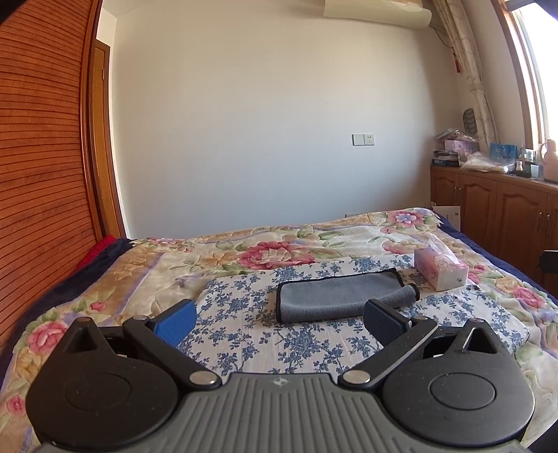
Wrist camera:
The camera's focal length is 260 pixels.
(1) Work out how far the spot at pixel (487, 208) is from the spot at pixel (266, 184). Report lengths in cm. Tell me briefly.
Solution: Looks like 152.1 cm.
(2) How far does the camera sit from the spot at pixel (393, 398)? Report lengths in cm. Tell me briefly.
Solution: Looks like 5.0 cm.
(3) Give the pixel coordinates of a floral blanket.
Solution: (244, 251)
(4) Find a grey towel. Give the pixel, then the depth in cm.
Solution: (335, 296), 56.0 cm
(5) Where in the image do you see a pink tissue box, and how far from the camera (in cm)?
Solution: (441, 270), 50.8 cm
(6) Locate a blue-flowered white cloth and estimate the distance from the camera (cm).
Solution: (265, 345), 43.2 cm
